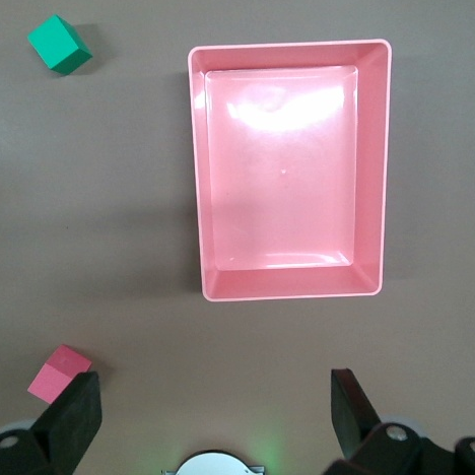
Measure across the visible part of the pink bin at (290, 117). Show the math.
True size ≈ 31.9 cm
Edge pixels: (289, 44), (299, 296)
Size in pixels = √((299 - 289)² + (296 - 44)²) = 252 px
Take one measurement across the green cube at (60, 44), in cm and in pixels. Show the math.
True size ≈ 5.7 cm
Edge pixels: (42, 59), (76, 32)
Size in pixels = √((76 - 42)² + (59 - 32)²) = 43 px
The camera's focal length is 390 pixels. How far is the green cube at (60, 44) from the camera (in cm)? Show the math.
Distance = focal length · true size / size in pixels = 390 · 5.7 / 43 = 51.7 cm
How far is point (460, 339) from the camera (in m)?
0.652
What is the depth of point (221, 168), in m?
0.587
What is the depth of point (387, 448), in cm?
9.8
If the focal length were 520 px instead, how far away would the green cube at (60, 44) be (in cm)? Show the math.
Distance = focal length · true size / size in pixels = 520 · 5.7 / 43 = 68.9 cm
